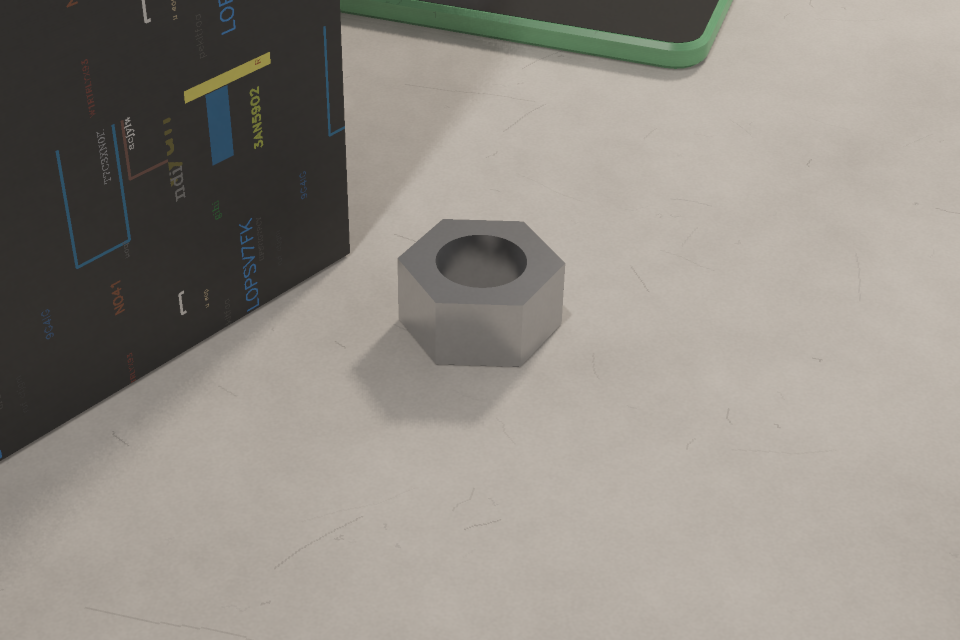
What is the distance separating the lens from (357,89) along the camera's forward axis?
43.7 cm

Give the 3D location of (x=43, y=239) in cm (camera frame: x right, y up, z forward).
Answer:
(-8.3, 1.5, 29.7)

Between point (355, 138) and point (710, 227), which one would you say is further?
point (355, 138)

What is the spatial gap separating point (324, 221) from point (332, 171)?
13 mm

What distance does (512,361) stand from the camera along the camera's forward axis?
33.9 centimetres

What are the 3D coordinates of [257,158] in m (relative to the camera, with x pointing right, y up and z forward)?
(-0.048, 0.035, 0.333)

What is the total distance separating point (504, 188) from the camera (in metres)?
0.40

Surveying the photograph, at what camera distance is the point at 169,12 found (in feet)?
0.97

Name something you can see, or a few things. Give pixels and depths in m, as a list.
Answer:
- nut [480, 313]: 0.331 m

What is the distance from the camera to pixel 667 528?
30.2cm

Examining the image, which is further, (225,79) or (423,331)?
(423,331)

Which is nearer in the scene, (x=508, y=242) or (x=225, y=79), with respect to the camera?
(x=225, y=79)

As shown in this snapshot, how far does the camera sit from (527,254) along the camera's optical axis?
34.5 cm

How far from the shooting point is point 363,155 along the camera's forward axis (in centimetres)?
40.9

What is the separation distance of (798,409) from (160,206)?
140mm

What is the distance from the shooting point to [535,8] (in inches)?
18.13

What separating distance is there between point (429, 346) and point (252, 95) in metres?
0.07

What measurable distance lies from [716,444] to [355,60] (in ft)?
0.60
